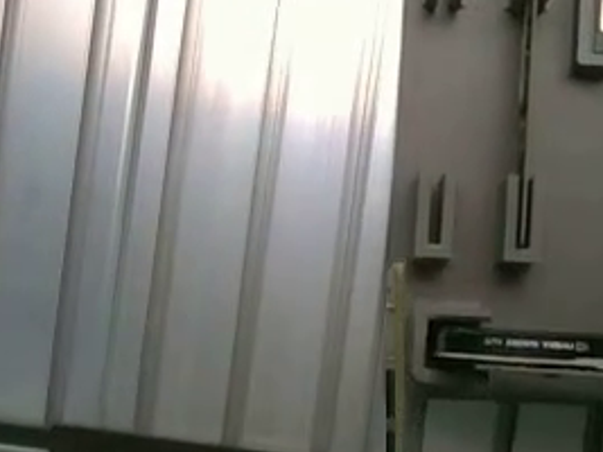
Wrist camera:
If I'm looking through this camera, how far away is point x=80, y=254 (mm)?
398 millimetres or so.
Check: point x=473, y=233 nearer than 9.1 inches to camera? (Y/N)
N
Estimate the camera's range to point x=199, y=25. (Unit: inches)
Somewhere near 16.0 inches.
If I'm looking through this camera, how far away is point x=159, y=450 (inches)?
About 14.6 inches.
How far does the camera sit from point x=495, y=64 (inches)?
The camera is 15.3 inches from point x=495, y=64.
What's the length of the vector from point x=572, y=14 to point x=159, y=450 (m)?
0.256 metres
